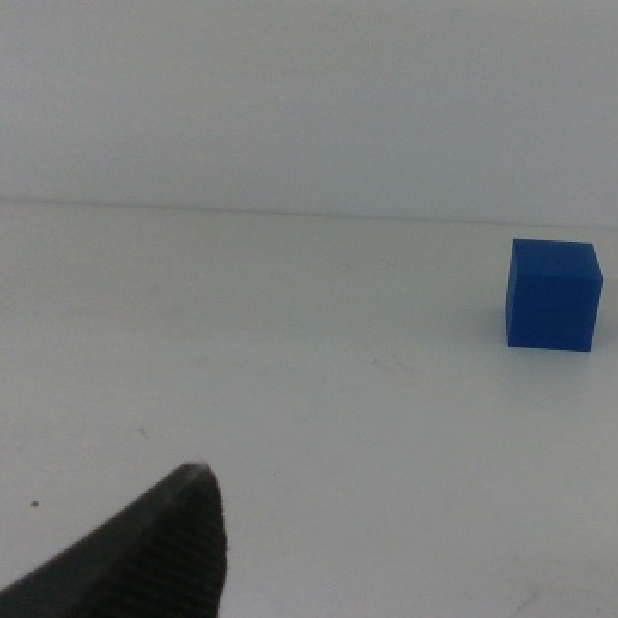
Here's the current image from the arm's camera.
### From the wrist camera view, how far is the blue cube from the fingertips? In centimeters, please. Answer in a sentence.
The distance separating the blue cube from the fingertips is 34 centimetres.

